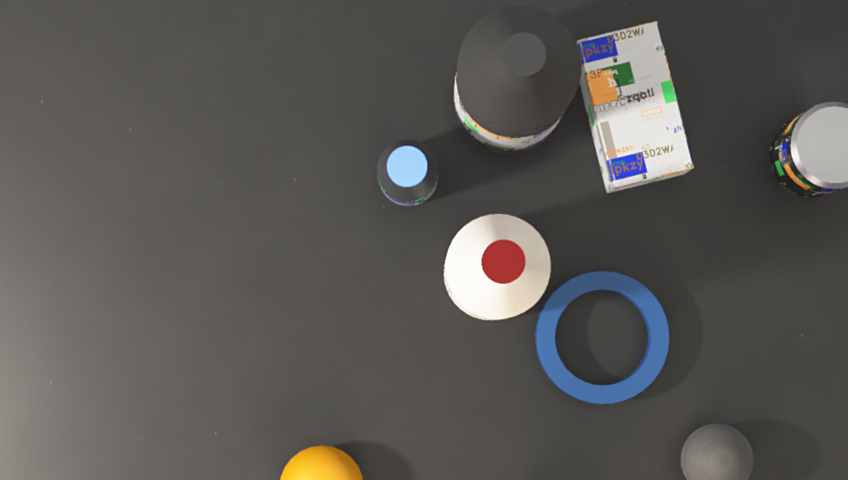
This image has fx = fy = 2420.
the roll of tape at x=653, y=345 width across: 0.3 ft.
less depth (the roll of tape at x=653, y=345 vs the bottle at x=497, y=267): The bottle.
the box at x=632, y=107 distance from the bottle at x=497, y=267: 0.9 ft.
